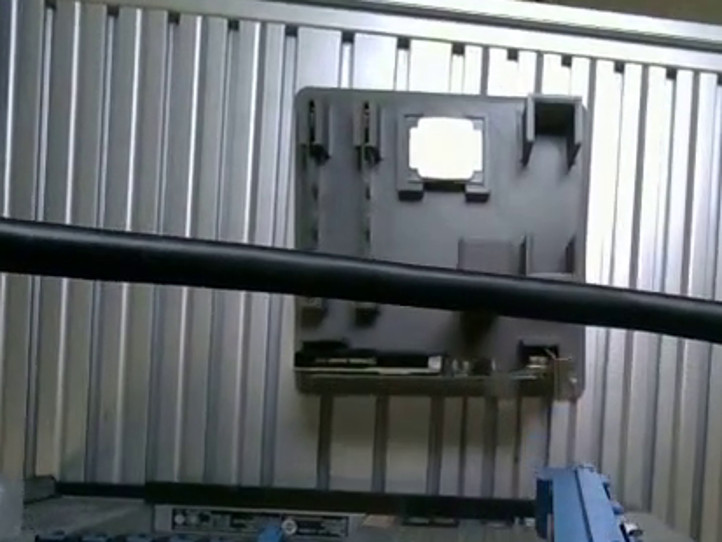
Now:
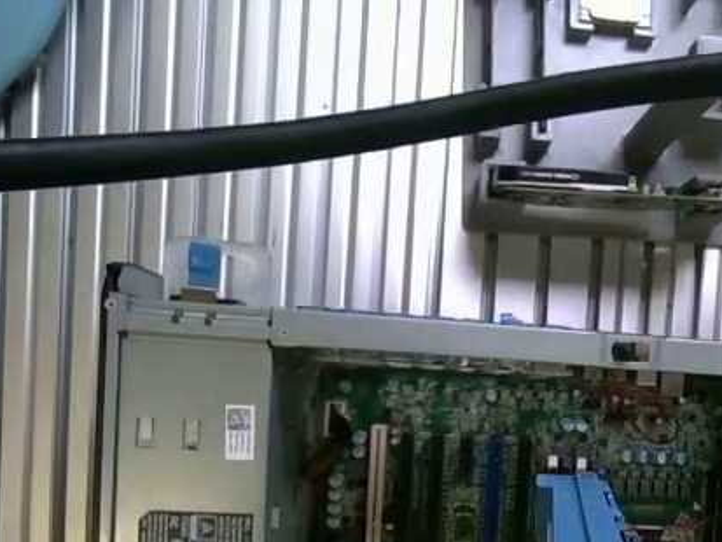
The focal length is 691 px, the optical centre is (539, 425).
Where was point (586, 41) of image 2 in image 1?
[419, 198]
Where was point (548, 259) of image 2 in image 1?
[385, 421]
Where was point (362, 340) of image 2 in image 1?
out of view
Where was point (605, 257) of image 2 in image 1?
[446, 417]
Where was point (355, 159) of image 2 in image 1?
[185, 328]
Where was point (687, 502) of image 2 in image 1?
out of view
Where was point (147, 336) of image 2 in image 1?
out of view
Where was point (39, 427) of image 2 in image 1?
out of view
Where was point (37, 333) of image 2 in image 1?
out of view
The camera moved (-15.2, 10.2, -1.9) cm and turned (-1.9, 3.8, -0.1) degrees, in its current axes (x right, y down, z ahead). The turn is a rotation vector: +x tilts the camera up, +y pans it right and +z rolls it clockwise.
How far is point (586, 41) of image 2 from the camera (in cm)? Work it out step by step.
Match in image 1: (419, 198)
Lens distortion: small
Corrected for the turn = (419, 198) rotated by (1.9, -3.8, 0.1) degrees = (370, 169)
Disparity in x = 370 − 586 = -216 px
Pixels from centre = 370 − 539 = -169 px
Depth = (focal length × move right − pixels from centre × move ahead) / disparity = (691 × (-15.2) − (-169) × (-1.9)) / (-216) = (-10503.2 − 321.1) / (-216) = -10824.3 / (-216) = 50.1 cm
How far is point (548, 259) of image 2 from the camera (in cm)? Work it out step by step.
Match in image 1: (385, 421)
Lens distortion: small
Corrected for the turn = (385, 421) rotated by (1.9, -3.8, 0.1) degrees = (336, 397)
Disparity in x = 336 − 548 = -212 px
Pixels from centre = 336 − 539 = -203 px
Depth = (focal length × move right − pixels from centre × move ahead) / disparity = (691 × (-15.2) − (-203) × (-1.9)) / (-212) = (-10503.2 − 385.7) / (-212) = -10888.9 / (-212) = 51.4 cm
